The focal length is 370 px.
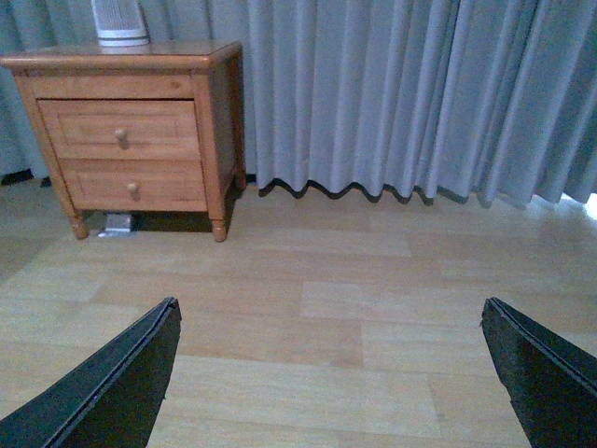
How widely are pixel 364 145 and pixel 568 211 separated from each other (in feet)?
2.486

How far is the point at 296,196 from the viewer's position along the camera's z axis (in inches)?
53.12

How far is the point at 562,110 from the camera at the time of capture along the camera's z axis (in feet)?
3.243

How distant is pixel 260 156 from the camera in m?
1.199

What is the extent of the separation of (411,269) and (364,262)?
5.06 inches

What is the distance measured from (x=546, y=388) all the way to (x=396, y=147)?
1.132 m

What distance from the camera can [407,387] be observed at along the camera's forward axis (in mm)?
688

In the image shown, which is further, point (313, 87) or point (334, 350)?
point (313, 87)

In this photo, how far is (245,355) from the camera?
751mm

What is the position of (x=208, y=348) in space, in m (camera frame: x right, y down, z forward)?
(-0.186, 0.248, 0.765)

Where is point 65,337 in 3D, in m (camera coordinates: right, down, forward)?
(-0.489, 0.229, 0.772)

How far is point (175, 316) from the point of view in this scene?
0.320 feet

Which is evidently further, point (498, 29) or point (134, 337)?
point (498, 29)

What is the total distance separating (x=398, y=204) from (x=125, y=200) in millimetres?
875

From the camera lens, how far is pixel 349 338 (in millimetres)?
792

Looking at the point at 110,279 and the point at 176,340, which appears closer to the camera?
the point at 176,340

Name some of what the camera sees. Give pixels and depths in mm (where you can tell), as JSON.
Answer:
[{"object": "nightstand", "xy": [120, 58]}, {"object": "drawer", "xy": [118, 128], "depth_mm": 897}]

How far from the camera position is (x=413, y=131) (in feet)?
3.571
